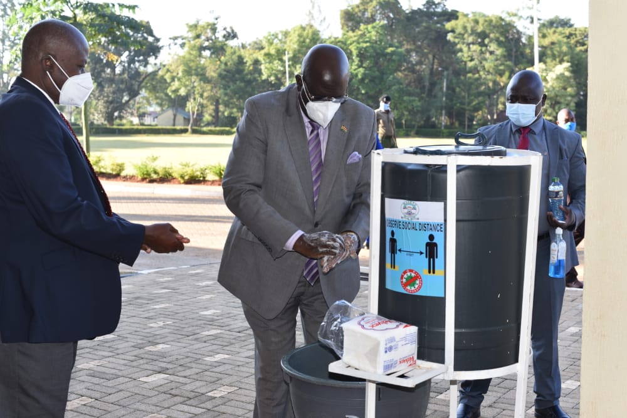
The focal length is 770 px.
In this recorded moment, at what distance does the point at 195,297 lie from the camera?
8461 mm

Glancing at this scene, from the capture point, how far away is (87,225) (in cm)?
296

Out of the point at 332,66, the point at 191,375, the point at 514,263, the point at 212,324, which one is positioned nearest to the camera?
the point at 514,263

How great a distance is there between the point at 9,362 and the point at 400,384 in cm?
159

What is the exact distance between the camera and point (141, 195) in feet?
67.6

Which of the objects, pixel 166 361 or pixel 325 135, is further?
pixel 166 361

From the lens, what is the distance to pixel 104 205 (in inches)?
130

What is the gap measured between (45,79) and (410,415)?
79.6 inches

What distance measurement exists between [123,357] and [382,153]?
396 centimetres

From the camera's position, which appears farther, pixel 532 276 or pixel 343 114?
pixel 343 114

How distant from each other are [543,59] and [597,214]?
7116cm

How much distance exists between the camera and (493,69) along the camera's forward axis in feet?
240

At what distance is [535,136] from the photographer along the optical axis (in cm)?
457

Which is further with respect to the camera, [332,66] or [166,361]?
[166,361]

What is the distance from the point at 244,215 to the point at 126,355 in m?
3.10

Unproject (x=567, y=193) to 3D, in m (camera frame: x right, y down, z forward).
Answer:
(1.56, -0.09, 4.71)

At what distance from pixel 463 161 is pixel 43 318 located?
1.71 meters

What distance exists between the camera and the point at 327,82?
3502 millimetres

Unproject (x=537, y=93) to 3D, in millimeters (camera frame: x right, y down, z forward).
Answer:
(1354, -699, 4641)

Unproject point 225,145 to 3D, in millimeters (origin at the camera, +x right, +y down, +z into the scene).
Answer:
(-6811, -4944, 59219)

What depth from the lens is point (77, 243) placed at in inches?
118

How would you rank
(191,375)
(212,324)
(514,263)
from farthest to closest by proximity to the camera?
(212,324) > (191,375) > (514,263)

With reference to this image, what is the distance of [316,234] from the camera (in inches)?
136
